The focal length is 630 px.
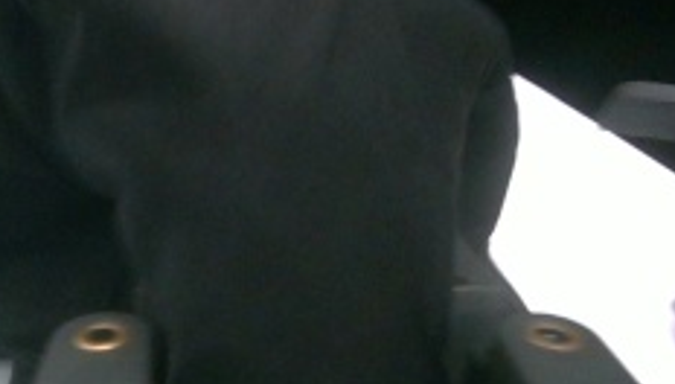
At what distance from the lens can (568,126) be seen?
0.473 m

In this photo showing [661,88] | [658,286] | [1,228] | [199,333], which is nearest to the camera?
[199,333]

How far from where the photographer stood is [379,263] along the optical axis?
3.45 inches

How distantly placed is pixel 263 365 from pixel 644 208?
1.348 feet

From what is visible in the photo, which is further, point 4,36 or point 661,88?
point 661,88

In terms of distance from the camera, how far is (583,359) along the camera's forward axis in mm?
73

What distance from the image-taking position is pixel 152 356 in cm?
6.9

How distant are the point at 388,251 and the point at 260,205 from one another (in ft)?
0.061

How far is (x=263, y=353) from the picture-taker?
0.263 ft

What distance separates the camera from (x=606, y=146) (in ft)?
1.564

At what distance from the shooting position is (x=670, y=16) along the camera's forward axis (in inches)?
23.60

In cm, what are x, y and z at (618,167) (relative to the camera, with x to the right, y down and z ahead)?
(18.6, -1.7, 46.2)

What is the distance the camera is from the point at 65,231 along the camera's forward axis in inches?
4.34

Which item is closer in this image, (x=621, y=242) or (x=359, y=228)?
(x=359, y=228)

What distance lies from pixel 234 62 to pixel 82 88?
0.91 inches

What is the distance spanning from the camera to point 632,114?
306mm

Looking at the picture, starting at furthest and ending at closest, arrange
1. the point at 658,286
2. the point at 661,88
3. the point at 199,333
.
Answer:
the point at 658,286 → the point at 661,88 → the point at 199,333

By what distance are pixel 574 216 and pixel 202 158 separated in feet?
1.137

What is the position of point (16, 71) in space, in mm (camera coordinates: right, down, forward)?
(-50, -19, 92)

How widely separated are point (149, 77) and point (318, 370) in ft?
0.155

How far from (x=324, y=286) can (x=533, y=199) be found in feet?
1.069

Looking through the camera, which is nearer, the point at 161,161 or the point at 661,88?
the point at 161,161

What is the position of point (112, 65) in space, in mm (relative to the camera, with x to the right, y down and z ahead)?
(-33, -19, 89)
